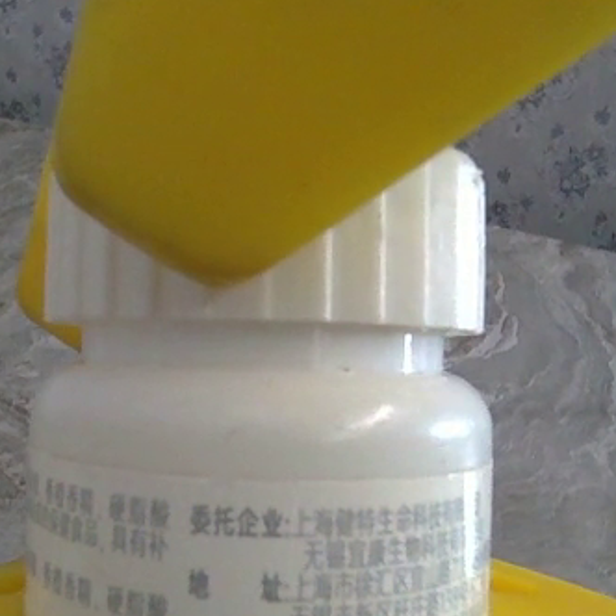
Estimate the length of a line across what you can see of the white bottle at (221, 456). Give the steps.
Actual size ~ 3.8 cm
Edges: (30, 456), (490, 456)
Size in the image = 490 - 30 = 460 px
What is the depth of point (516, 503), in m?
0.337
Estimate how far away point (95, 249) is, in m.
0.057
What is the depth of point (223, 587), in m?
0.050
